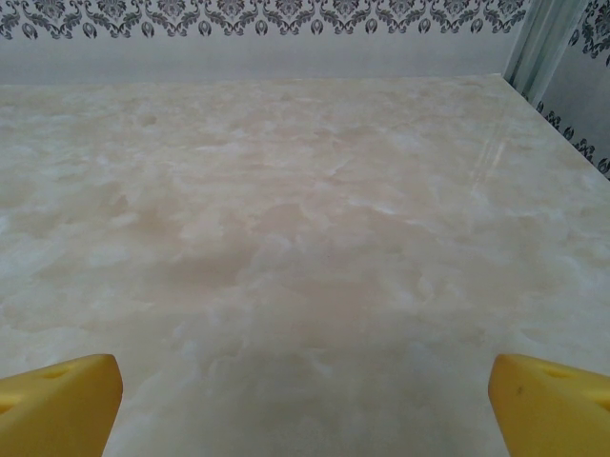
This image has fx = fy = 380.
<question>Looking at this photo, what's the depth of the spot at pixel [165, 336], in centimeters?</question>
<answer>About 19.1 centimeters from the camera.</answer>
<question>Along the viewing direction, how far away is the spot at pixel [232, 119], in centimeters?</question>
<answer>Somewhere near 34.5 centimeters.</answer>
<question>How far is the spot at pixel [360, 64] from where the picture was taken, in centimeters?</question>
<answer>Depth: 43.5 centimeters.</answer>
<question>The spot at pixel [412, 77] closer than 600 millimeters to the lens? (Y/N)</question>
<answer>Y</answer>
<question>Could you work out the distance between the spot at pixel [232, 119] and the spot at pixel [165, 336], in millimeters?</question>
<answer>I get 221 millimeters.</answer>
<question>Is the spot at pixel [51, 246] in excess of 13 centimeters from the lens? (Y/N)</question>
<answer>Y</answer>
